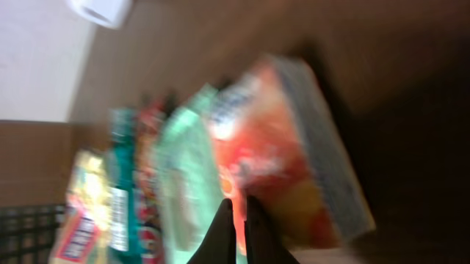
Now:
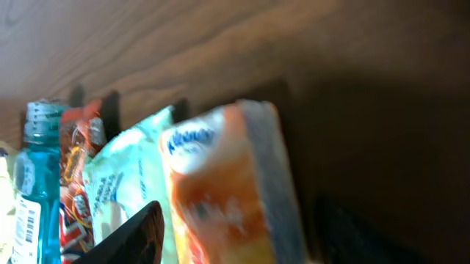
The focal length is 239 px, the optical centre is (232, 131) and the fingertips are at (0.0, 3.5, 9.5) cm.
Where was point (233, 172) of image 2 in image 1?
[271, 124]
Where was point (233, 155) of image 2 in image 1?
[270, 110]
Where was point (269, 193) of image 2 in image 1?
[308, 137]
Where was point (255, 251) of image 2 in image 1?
[300, 194]
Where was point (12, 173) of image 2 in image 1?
[106, 169]
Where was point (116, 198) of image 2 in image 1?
[177, 168]
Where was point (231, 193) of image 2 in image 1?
[271, 144]
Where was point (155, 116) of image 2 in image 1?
[202, 95]
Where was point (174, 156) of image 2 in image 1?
[220, 126]
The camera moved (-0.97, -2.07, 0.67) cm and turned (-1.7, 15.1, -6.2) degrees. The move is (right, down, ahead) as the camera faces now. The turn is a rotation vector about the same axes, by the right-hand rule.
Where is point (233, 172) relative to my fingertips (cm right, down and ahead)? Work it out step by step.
In image 1: (271, 124)
Lens distortion: small
With the camera's turn undone = (271, 124) rotated by (1.7, -15.1, 6.2) degrees = (209, 118)
Shift in y = 118 - 172 = -54 px
Pixels from centre = 118 - 131 = -13 px
Depth = (focal length * move down - pixels from centre * move ahead) / shift = (239 * (-2.07) - (-13) * 0.67) / (-54) = (-494.73 - (-8.71)) / (-54) = -486.02 / (-54) = 9.0 cm
Right of the camera = (x - centre x) * depth / focal length = (233 - 232) * 9.0 / 239 = 0.0 cm
Down from the camera = (y - centre y) * depth / focal length = (172 - 131) * 9.0 / 239 = 1.5 cm
Offset = (right, down, depth) - fingertips = (0.0, 1.5, 9.0) - (0.0, 3.5, 9.5) = (0.0, -2.0, -0.5) cm
Between the fingers? no
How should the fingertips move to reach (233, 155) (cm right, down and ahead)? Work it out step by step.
In image 1: (270, 110)
Lens distortion: small
With the camera's turn undone = (270, 110) rotated by (1.7, -15.1, 6.2) degrees = (209, 104)
Shift in y = 104 - 155 = -51 px
Pixels from centre = 104 - 131 = -27 px
Depth = (focal length * move down - pixels from centre * move ahead) / shift = (239 * (-2.07) - (-27) * 0.67) / (-51) = (-494.73 - (-18.09)) / (-51) = -476.64 / (-51) = 9.3 cm
Right of the camera = (x - centre x) * depth / focal length = (233 - 232) * 9.3 / 239 = 0.0 cm
Down from the camera = (y - centre y) * depth / focal length = (155 - 131) * 9.3 / 239 = 0.9 cm
Offset = (right, down, depth) - fingertips = (0.0, 0.9, 9.3) - (0.0, 3.5, 9.5) = (0.0, -2.6, -0.2) cm
Between the fingers? no
